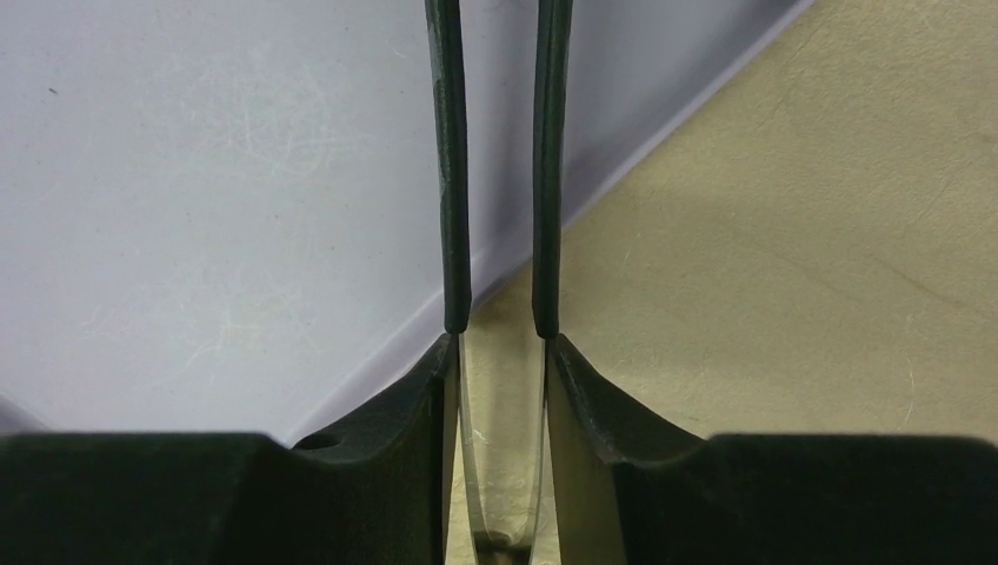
In this picture, the tray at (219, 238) is left of the gripper or right? Left
how far do I still have to push forward to be even with the tray 0.024 meters
